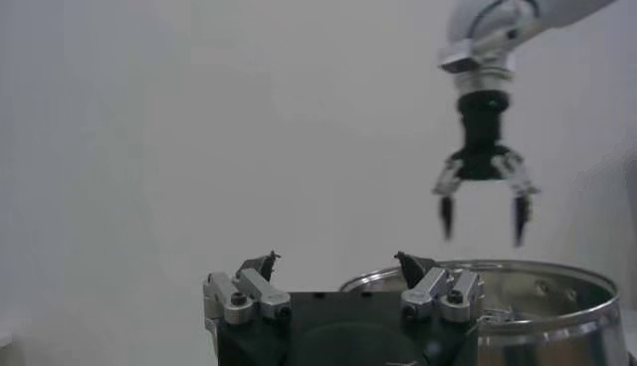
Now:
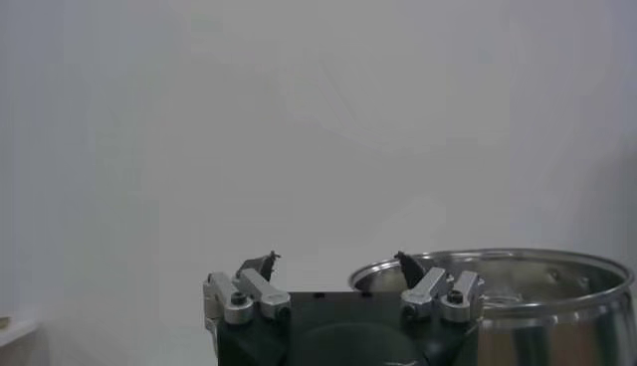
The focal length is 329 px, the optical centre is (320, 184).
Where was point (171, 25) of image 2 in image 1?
[163, 30]
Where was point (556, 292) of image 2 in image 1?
[546, 308]
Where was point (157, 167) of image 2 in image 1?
[145, 173]
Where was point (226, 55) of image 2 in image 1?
[218, 61]
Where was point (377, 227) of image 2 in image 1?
[368, 237]
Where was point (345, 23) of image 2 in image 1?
[338, 33]
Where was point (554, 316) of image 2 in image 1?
[545, 333]
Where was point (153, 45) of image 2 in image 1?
[144, 49]
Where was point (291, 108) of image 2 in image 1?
[282, 116]
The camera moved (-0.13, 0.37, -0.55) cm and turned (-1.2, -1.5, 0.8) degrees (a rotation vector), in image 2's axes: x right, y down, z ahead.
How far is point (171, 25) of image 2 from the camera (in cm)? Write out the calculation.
In image 1: (163, 30)
Lens distortion: small
Without the rotation = (163, 30) rotated by (1.2, 1.5, -0.8) degrees = (170, 26)
Parallax in x = 170 - 171 = -1 px, too small to triangulate
Depth by eye ≈ 68.2 cm
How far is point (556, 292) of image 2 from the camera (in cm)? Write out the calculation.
In image 1: (546, 308)
Lens distortion: small
Without the rotation = (546, 308) rotated by (1.2, 1.5, -0.8) degrees = (559, 299)
Parallax in y = 299 - 292 = 7 px, too small to triangulate
Depth by eye ≈ 41.4 cm
